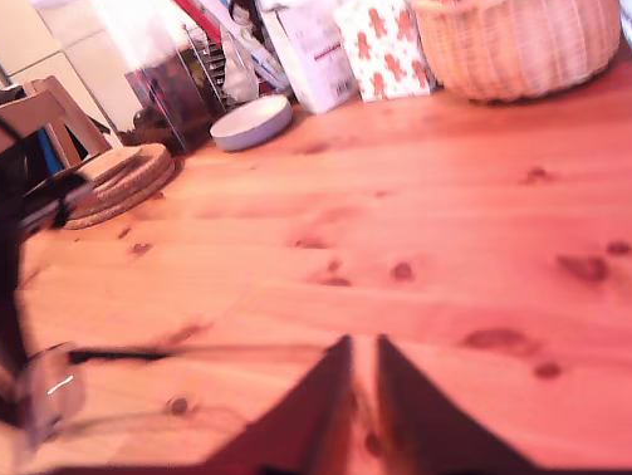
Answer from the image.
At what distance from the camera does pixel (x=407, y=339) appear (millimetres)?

Its depth is about 369 millimetres.

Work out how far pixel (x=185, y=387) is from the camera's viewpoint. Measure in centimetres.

Pixel (x=185, y=387) sits about 42.2 centimetres away.

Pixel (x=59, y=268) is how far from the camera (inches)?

Roughly 28.3 inches.

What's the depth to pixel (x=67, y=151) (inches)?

Estimated at 41.2 inches.

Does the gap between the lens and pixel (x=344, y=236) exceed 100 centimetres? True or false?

False

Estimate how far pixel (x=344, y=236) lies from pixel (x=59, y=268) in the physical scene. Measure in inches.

15.6 inches or so.

